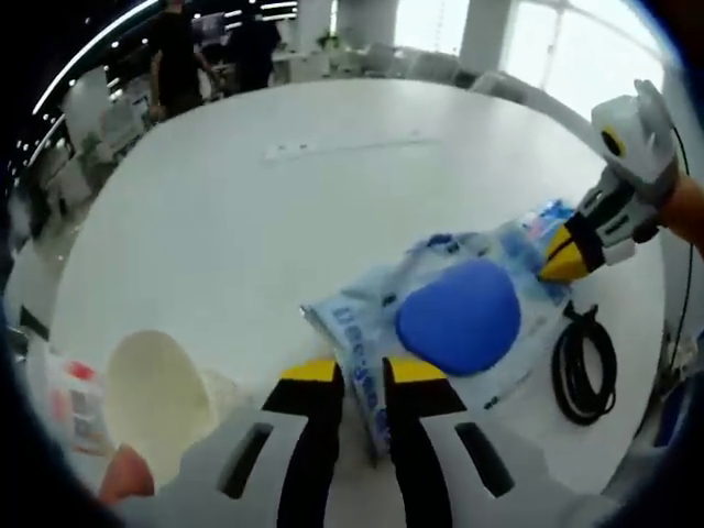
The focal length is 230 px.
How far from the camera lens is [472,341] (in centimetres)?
13.7

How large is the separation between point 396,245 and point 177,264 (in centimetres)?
20.8

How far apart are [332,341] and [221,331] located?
3.40 inches

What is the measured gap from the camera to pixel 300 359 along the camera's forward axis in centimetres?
13.7

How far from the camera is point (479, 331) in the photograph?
0.14 meters

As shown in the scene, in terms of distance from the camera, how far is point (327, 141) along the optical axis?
12.47 inches

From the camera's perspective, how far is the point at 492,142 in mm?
387

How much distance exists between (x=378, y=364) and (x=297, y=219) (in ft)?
0.48

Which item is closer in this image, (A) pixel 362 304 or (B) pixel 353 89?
(A) pixel 362 304

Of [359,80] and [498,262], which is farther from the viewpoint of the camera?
[359,80]

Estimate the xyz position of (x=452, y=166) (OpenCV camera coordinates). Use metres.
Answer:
(0.129, -0.130, 0.294)

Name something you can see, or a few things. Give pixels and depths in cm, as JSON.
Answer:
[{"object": "blue-pad plastic packet", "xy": [369, 308], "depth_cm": 14.9}]

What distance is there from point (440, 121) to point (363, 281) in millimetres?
439

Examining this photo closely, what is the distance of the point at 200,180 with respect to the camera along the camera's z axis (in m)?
0.25

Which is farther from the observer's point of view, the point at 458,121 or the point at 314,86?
the point at 314,86

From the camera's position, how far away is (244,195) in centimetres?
23.3

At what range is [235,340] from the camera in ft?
0.46

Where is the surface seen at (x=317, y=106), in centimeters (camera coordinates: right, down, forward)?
(-9.8, -34.2, 43.8)
